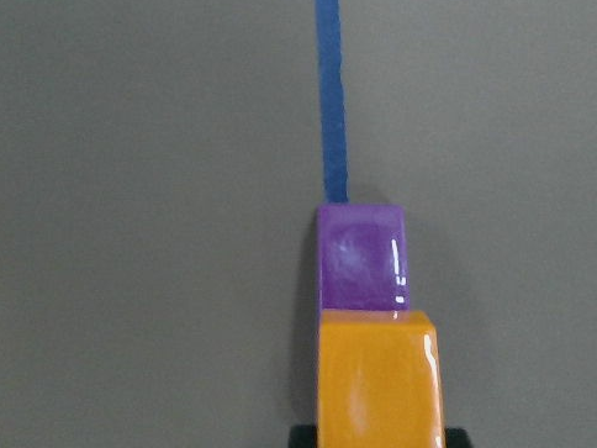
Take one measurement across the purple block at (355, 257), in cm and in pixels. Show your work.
Physical size: about 3.0 cm
Opposite edges: (317, 257), (406, 257)
Apparent size = 406 - 317 = 89 px
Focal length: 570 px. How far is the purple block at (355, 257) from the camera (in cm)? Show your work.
Distance = focal length * physical size / apparent size = 570 * 3.0 / 89 = 19.2 cm
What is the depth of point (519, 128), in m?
0.229
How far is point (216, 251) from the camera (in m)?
0.222
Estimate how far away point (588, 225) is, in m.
0.228
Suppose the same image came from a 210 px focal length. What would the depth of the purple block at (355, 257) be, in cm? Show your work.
Distance = focal length * physical size / apparent size = 210 * 3.0 / 89 = 7.1 cm
